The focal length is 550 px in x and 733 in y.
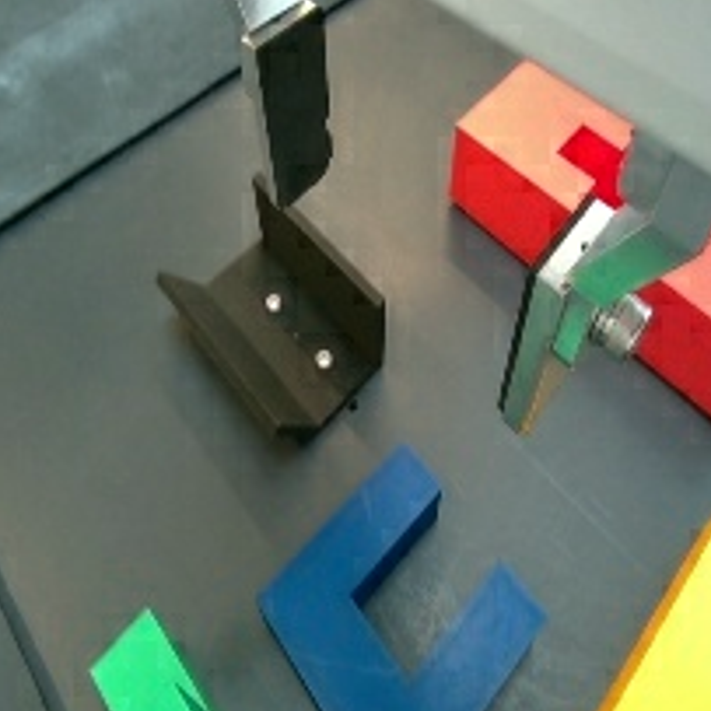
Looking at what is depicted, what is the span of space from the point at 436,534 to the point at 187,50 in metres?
0.377

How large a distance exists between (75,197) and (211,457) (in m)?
0.221

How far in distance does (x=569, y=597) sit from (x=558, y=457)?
65 mm

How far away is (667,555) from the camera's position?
0.964 ft

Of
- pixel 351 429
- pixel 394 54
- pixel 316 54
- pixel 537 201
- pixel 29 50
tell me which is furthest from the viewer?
pixel 394 54

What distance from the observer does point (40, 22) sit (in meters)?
0.432

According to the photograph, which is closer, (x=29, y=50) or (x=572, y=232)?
(x=572, y=232)

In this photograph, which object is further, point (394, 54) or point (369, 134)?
point (394, 54)

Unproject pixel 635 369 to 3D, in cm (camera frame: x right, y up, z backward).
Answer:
(18.3, -0.7, -35.0)

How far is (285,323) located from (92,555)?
154 millimetres

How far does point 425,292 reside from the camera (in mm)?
385

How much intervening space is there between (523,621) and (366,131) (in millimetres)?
327

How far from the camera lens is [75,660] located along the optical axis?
0.279 metres

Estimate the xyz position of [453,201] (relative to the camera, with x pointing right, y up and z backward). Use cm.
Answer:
(7.5, 8.8, -42.1)

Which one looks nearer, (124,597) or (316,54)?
(316,54)

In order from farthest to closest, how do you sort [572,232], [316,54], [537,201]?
[537,201], [316,54], [572,232]

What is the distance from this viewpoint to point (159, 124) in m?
0.475

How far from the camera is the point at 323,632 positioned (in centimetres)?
25.2

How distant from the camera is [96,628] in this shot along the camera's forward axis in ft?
0.938

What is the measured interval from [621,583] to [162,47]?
460 millimetres

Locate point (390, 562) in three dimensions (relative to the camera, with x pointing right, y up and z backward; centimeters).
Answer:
(1.9, -8.2, -28.3)

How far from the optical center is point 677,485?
1.025 feet

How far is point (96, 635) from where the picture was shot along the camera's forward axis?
0.284 m
